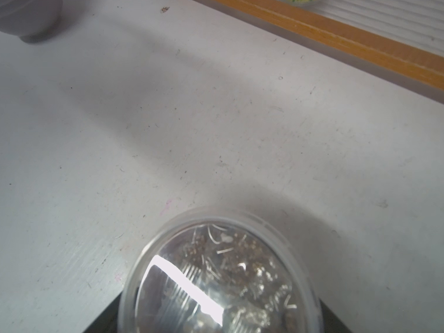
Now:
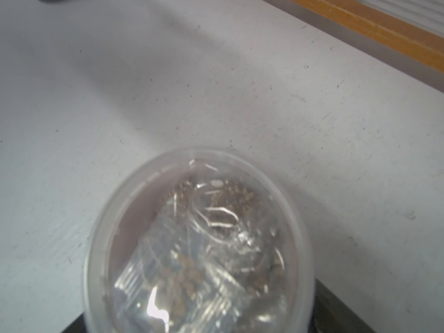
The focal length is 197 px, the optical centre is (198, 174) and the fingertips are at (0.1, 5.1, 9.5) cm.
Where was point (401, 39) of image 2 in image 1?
[359, 47]
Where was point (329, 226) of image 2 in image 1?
[314, 223]
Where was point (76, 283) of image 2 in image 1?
[97, 305]
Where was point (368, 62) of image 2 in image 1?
[336, 67]
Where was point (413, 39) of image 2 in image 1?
[369, 47]
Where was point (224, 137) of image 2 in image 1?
[213, 154]
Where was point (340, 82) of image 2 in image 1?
[312, 89]
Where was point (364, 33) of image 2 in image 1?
[327, 43]
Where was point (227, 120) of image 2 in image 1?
[214, 137]
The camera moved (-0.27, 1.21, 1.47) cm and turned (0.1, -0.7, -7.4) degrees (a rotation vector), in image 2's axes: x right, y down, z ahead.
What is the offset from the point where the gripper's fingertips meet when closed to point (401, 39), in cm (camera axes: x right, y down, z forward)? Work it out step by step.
Match in image 1: (359, 47)
Lens distortion: small
Corrected for the turn = (359, 47) rotated by (-0.1, 0.7, 7.4) degrees = (378, 68)
Shift in y = 68 - 39 = 29 px
Pixels from centre = 68 - 174 = -106 px
Depth = (focal length * move down - pixels from centre * move ahead) / shift = (197 * 1.21 - (-106) * 1.47) / 29 = (238.37 - (-155.82)) / 29 = 394.19 / 29 = 13.6 cm
Right of the camera ~ 14.1 cm
Down from the camera ~ -8.8 cm
Offset = (right, down, depth) - fingertips = (14.1, -8.8, 13.6) - (0.1, 5.1, 9.5) = (14.0, -13.9, 4.1) cm
Between the fingers? no
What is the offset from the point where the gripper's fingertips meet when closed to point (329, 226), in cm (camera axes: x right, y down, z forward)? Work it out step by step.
Match in image 1: (314, 223)
Lens distortion: small
Corrected for the turn = (314, 223) rotated by (-0.1, 0.7, 7.4) degrees = (310, 239)
Shift in x = 310 - 329 = -19 px
Pixels from centre = 310 - 198 = 112 px
Depth = (focal length * move right - pixels from centre * move ahead) / shift = (197 * (-0.27) - 112 * 1.47) / (-19) = (-53.19 - 164.64) / (-19) = -217.83 / (-19) = 11.5 cm
Right of the camera ~ 7.7 cm
Down from the camera ~ 2.8 cm
Offset = (right, down, depth) - fingertips = (7.7, 2.8, 11.5) - (0.1, 5.1, 9.5) = (7.6, -2.3, 2.0) cm
Between the fingers? no
